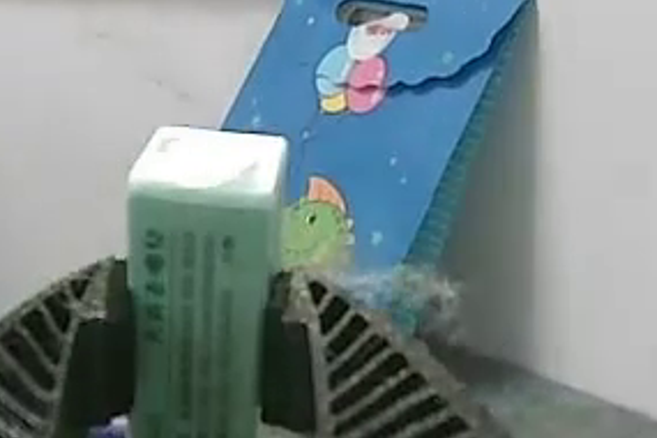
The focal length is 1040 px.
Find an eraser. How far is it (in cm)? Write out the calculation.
Location: (201, 390)
Edge pixels: (134, 380), (258, 389)
Span in pixels = √((258 - 134)² + (389 - 380)²) = 124 px
Real span ≈ 1.5 cm
Distance = focal length × real span / span in pixels = 1040 × 1.5 / 124 = 12.6 cm
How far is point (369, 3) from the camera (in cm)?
64.5
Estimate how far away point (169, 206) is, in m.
0.120
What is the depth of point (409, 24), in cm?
61.6
